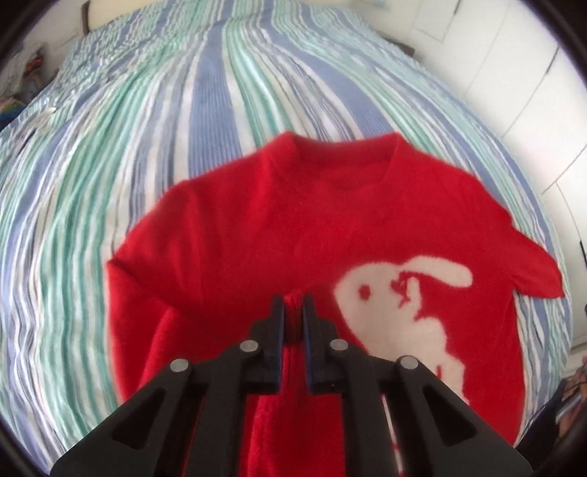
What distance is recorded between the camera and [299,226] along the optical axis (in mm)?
173

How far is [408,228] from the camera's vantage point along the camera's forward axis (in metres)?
0.190

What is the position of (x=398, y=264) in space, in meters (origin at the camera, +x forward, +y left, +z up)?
(0.177, -0.092, -0.018)

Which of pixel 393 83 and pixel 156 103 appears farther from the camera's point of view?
pixel 393 83

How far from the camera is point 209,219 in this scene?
0.161 m

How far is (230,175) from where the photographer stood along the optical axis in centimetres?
17.9

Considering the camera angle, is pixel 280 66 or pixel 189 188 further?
pixel 280 66

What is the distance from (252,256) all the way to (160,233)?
7.2 cm

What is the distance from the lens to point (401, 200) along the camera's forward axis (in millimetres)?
200

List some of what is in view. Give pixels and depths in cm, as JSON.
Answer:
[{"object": "fuzzy red knit sweater", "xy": [257, 228], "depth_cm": 16.7}]

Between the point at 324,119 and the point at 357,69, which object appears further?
the point at 357,69

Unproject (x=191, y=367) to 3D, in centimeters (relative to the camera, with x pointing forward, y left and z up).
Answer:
(6.2, 3.3, -4.2)

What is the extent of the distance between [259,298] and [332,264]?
6.0 cm

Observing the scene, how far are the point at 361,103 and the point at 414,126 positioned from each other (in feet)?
0.285

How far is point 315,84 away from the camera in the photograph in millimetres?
293

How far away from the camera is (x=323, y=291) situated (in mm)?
159

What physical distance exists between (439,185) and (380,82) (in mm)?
281

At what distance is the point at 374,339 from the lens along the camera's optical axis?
0.150 m
